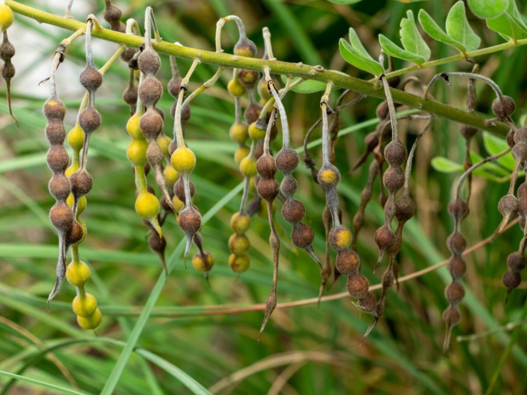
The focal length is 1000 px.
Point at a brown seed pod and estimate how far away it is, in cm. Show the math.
Location: (150, 90)
Edges: (144, 52), (149, 106)
Size in pixels = sqrt((149 - 144)^2 + (106 - 52)^2) = 54 px
Actual size: about 2.2 cm
Depth = focal length * actual size / size in pixels = 1000 * 2.2 / 54 = 40.7 cm
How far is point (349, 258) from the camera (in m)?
0.427
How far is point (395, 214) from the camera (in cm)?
44.4
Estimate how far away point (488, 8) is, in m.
0.381
